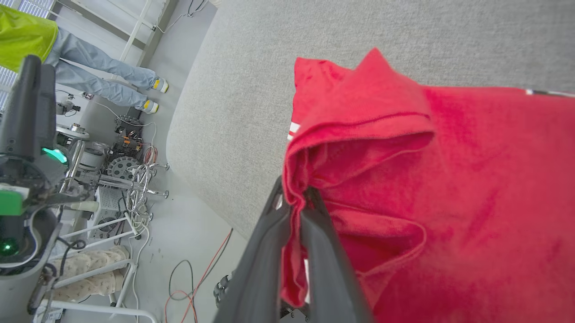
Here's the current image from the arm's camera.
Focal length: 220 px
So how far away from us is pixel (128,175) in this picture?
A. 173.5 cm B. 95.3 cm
A.
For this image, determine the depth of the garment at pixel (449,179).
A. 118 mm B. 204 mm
A.
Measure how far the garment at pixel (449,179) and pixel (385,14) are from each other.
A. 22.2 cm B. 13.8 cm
B.
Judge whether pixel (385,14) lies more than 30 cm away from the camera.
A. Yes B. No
B.
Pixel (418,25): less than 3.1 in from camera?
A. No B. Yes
A.
